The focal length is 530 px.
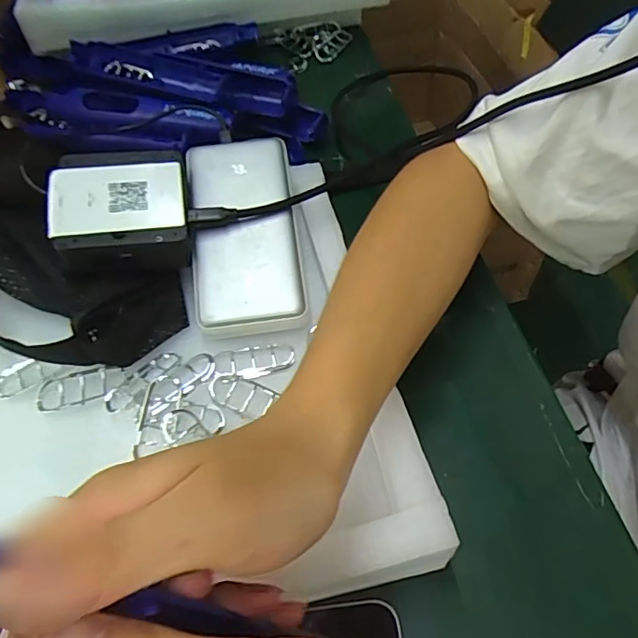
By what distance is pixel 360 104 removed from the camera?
524 mm

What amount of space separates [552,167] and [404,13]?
2.691ft

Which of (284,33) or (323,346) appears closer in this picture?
(323,346)

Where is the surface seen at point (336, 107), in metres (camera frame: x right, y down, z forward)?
(0.016, -0.202, 0.506)

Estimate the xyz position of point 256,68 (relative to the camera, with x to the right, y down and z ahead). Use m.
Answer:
(-0.060, -0.242, 0.514)

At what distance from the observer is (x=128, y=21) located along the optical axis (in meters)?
0.53

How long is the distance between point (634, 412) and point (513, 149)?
10.92 inches

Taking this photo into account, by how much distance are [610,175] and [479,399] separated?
15.0 centimetres

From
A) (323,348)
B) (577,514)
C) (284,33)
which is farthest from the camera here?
(284,33)

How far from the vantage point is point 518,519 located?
0.30 meters

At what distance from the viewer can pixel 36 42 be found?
0.55 m

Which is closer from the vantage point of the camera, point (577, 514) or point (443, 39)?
point (577, 514)

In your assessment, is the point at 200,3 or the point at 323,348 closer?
the point at 323,348

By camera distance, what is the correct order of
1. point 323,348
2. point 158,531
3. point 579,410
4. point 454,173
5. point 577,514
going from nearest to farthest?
point 158,531 < point 323,348 < point 577,514 < point 454,173 < point 579,410

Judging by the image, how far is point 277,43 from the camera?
57.9 centimetres

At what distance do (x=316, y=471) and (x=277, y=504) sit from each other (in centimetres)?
2.7

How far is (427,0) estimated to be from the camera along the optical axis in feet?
3.19

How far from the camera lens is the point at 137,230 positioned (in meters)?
0.33

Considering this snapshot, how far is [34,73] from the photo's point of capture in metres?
0.58

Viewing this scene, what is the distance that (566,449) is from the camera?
0.32m

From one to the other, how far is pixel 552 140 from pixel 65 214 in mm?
287

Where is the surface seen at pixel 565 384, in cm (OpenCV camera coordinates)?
(24.9, 6.7, 53.7)

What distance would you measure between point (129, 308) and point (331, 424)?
16.9 centimetres
